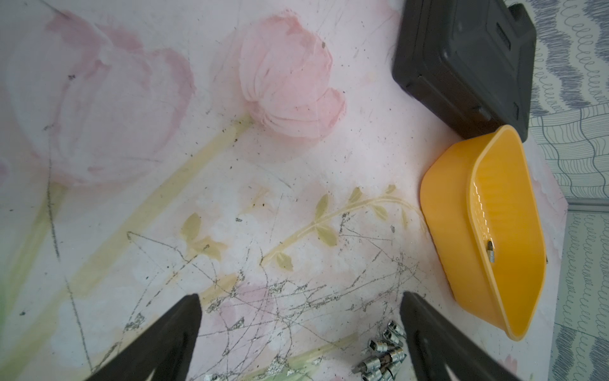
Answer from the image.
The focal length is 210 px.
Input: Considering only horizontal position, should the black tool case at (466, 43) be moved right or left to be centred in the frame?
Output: left
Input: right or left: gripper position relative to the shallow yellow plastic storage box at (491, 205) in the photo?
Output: left
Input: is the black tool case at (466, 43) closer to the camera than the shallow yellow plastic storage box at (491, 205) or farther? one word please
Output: closer
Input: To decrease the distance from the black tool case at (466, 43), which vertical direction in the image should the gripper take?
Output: up
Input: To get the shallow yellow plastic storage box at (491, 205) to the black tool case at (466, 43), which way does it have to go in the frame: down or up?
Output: up
